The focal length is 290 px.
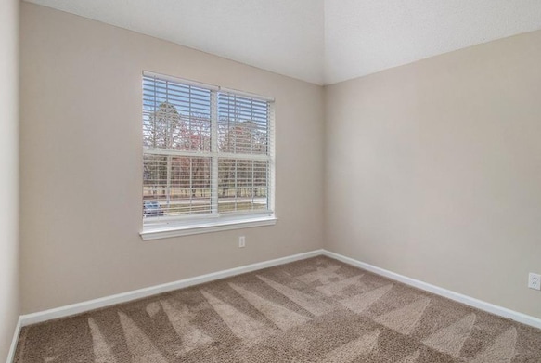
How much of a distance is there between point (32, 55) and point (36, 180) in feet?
3.06

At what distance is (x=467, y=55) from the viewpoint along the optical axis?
2546 millimetres

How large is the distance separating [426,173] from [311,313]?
5.88 feet

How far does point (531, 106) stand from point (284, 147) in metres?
2.36

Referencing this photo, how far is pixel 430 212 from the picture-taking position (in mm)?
2864

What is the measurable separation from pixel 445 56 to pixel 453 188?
1260mm

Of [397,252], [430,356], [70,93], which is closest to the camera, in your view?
[430,356]

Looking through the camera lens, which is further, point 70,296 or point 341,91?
point 341,91

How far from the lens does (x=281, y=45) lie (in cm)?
316

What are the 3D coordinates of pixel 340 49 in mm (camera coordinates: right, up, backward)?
(803, 1515, -3291)

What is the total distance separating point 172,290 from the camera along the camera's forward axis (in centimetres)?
284

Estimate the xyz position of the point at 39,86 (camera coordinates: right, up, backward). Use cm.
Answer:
(-174, 71, -222)

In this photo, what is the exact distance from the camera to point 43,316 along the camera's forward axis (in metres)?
2.25

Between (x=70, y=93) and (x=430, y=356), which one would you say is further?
(x=70, y=93)

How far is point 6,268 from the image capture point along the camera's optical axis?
5.55 feet

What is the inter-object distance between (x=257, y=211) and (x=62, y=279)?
77.9 inches

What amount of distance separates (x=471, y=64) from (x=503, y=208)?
4.23 ft

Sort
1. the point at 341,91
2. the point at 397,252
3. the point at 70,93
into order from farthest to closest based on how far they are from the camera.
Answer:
the point at 341,91 > the point at 397,252 > the point at 70,93

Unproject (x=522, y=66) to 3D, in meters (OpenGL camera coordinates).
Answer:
(2.01, 0.92, -2.24)

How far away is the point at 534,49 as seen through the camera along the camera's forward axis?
2.19 metres

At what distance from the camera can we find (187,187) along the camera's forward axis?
3.01 meters

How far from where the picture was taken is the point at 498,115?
237 cm
